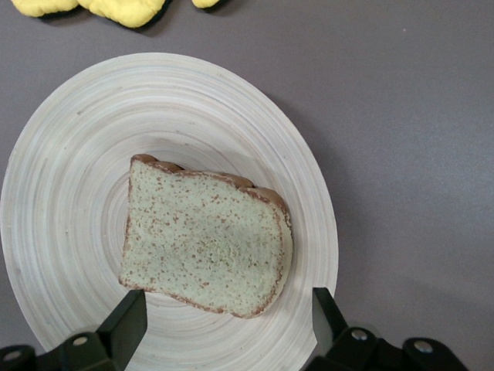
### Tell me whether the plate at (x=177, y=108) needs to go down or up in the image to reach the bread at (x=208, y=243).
Down.

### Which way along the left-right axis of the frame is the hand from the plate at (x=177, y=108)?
Right.

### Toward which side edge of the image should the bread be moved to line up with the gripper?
Right.

